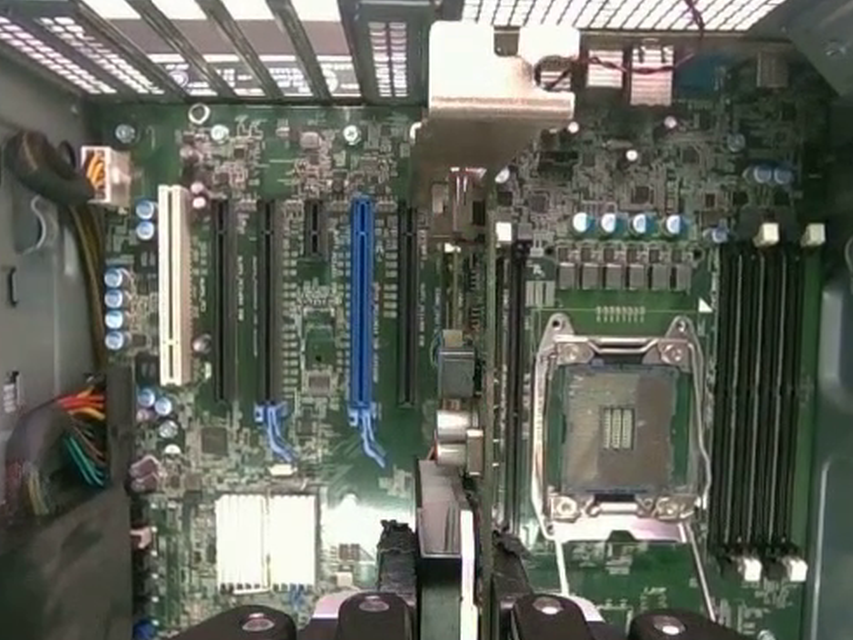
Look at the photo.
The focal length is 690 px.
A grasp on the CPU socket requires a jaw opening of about three inches.
